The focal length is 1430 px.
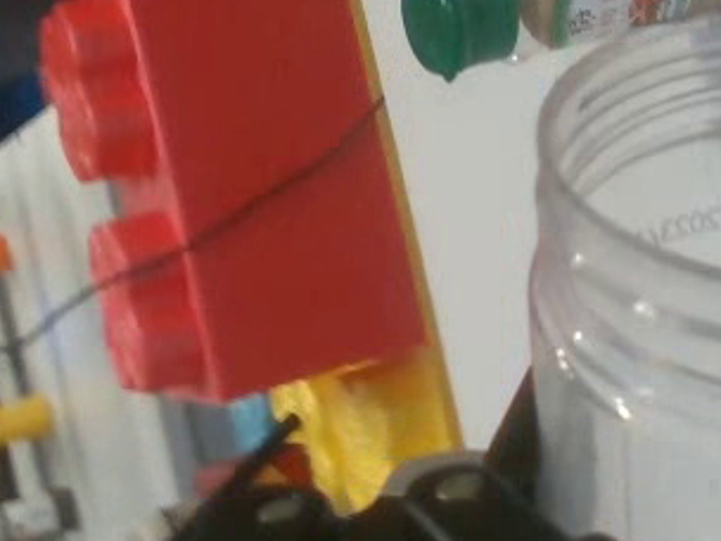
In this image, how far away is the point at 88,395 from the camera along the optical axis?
1.711 meters

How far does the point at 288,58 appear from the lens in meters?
0.962

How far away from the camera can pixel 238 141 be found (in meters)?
0.948

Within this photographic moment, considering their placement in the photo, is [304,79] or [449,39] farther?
[304,79]

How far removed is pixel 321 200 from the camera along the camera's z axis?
964mm

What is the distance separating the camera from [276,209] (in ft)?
3.129

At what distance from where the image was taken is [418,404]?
0.998 meters

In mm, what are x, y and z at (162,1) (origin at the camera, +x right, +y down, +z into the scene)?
(-128, -174, 937)

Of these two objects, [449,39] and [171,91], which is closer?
[449,39]

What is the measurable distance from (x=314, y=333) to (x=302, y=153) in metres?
0.120

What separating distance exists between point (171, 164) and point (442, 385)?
235 millimetres

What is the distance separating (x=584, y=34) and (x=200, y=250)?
531mm

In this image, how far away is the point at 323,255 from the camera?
964mm

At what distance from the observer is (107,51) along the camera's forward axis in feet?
3.077

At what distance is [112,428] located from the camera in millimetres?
1621

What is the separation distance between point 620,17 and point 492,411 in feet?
0.963

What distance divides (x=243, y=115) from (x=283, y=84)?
35 mm

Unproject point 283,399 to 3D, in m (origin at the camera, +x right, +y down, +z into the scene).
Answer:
(-0.061, 0.104, 1.187)

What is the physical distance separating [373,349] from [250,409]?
33.6 cm

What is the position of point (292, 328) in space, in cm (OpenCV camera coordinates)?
(-4.4, 3.8, 95.5)
